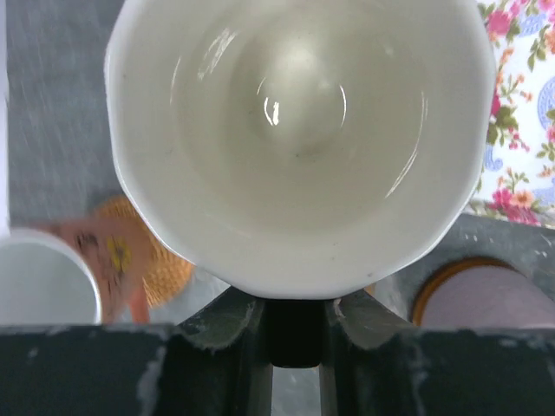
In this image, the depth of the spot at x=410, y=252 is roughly 8.5 centimeters.
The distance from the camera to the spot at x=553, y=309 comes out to 23.2 centimeters.
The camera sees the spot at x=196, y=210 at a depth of 9.4 centimeters.
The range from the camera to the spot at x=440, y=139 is 9.0 centimeters.
